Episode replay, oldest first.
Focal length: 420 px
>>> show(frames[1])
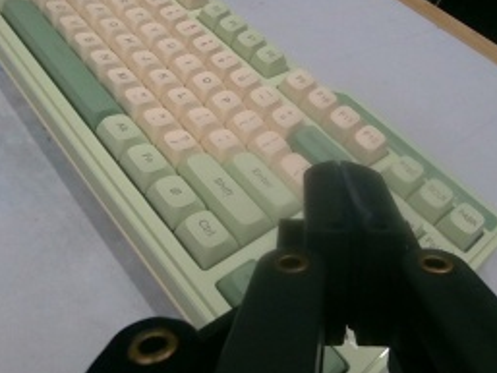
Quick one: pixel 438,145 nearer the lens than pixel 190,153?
no
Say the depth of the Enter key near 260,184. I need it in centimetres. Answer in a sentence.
From the lens, the Enter key near 260,184 is about 20 cm away.
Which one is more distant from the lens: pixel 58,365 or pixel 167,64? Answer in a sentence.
Seen from the camera, of pixel 58,365 and pixel 167,64 the further one is pixel 167,64.
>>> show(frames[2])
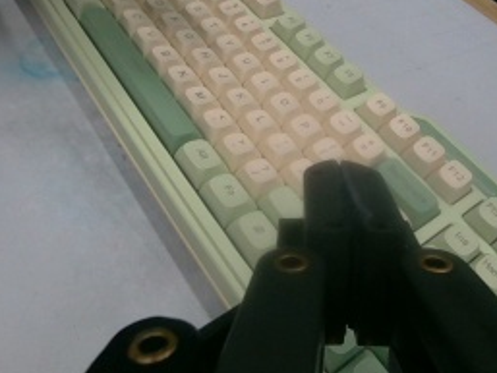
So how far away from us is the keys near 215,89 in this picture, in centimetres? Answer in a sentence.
Measured from the camera, the keys near 215,89 are 23 cm away.
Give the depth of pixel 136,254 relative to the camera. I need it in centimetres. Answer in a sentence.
The camera sees pixel 136,254 at a depth of 20 cm.
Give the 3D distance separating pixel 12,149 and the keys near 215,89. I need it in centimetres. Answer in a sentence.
A string stretched from pixel 12,149 to the keys near 215,89 would measure 10 cm.
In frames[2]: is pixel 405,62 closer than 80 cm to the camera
yes
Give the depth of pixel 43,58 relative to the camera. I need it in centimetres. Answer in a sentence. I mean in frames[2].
The distance from the camera to pixel 43,58 comes out to 27 cm.
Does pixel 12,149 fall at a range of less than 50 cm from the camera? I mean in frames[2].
yes
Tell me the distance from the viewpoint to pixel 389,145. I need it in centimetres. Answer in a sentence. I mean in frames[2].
The distance from the camera to pixel 389,145 comes out to 22 cm.
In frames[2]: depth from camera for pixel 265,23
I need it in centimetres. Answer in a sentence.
The distance between the lens and pixel 265,23 is 28 cm.
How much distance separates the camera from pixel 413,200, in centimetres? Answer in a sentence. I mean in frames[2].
Along the camera's viewing axis, pixel 413,200 is 19 cm out.
